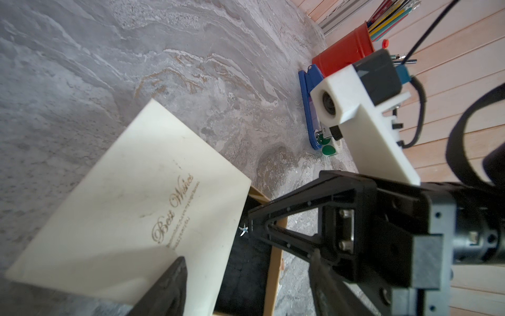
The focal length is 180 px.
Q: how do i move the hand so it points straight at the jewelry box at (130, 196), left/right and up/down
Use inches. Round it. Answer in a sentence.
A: The move is 2 inches to the left and 1 inch up.
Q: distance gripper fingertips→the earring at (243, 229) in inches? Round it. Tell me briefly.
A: Around 2 inches to the earring at (243, 229).
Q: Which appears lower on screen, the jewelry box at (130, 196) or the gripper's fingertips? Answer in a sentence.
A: In the photo, the gripper's fingertips appear lower than the jewelry box at (130, 196).
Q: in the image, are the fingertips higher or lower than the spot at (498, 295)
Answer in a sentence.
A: In the image, the fingertips appear higher than the spot at (498, 295).
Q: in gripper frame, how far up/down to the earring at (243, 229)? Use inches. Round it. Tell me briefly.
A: Move the gripper 1 inch down.
